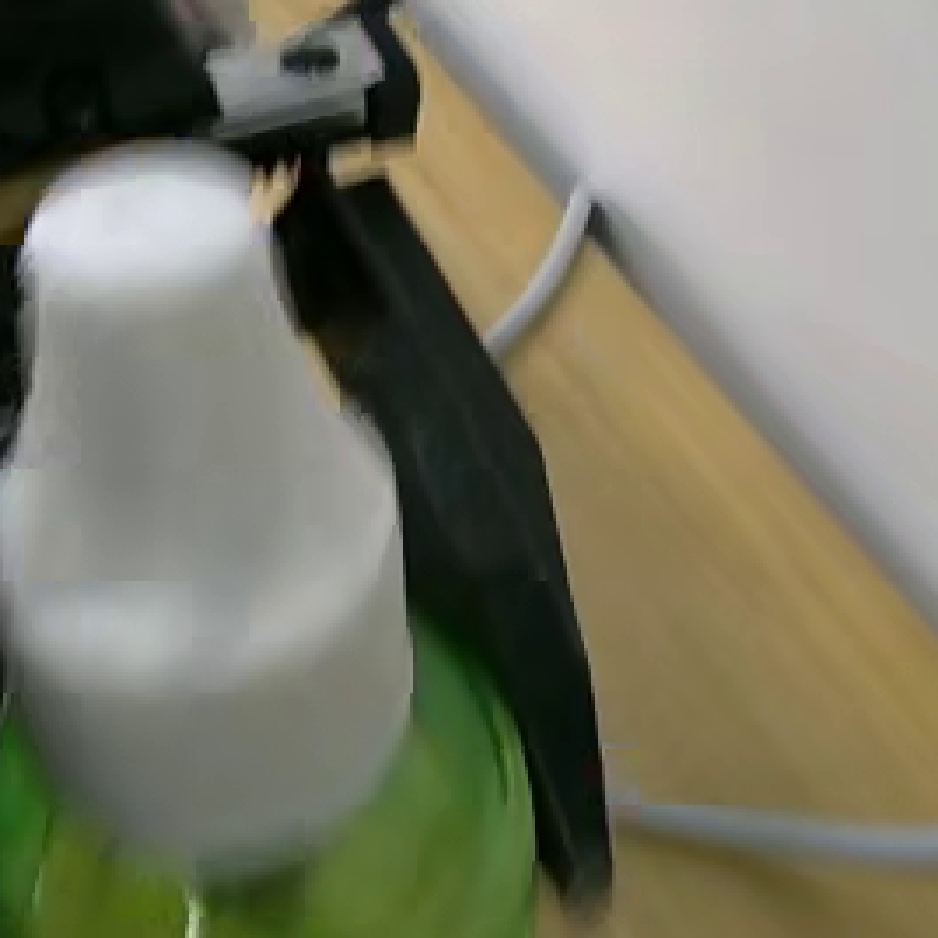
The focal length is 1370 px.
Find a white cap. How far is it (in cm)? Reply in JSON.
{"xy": [194, 519], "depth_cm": 7.9}
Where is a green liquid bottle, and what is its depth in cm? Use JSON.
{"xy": [257, 904], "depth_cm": 9.1}
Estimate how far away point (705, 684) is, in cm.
31.6
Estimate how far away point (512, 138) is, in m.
0.50
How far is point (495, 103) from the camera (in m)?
0.51
